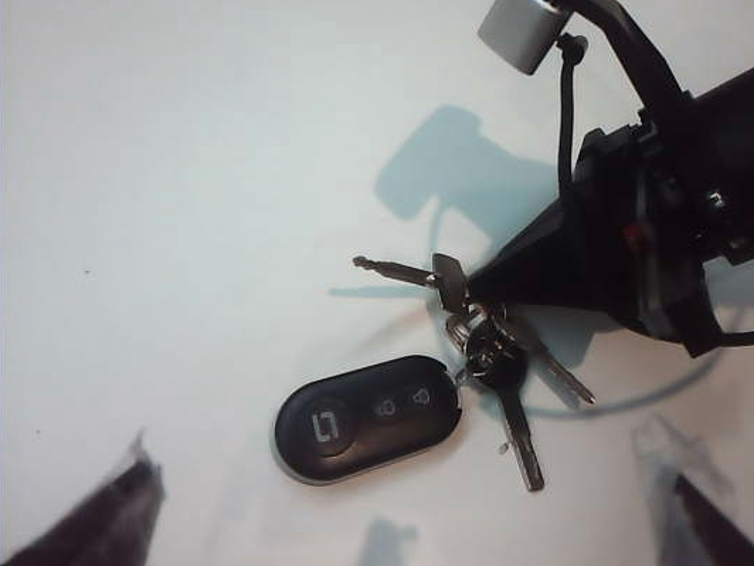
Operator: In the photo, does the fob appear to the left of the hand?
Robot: yes
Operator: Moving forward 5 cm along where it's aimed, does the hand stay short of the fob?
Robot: yes
